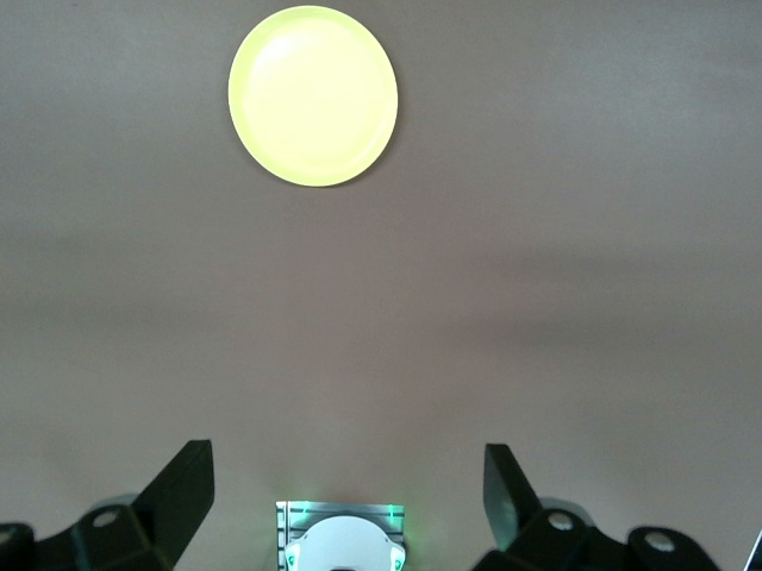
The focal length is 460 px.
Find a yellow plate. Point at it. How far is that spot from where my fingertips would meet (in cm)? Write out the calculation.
Where the fingertips would meet: pixel (353, 455), depth ~ 16.4 cm
Yellow plate: pixel (313, 86), depth ~ 50.7 cm
Forward = object depth - fingertip depth = 50.7 - 16.4 = 34.3 cm
Right of the fingertips ~ -6.7 cm
Down from the fingertips ~ -28.2 cm
Distance = sqrt(forward**2 + right**2 + down**2) = sqrt(34.3**2 + (-6.7)**2 + (-28.2)**2) = 44.9 cm
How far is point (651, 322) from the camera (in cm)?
60.6
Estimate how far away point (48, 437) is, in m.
0.655
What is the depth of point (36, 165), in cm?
53.6
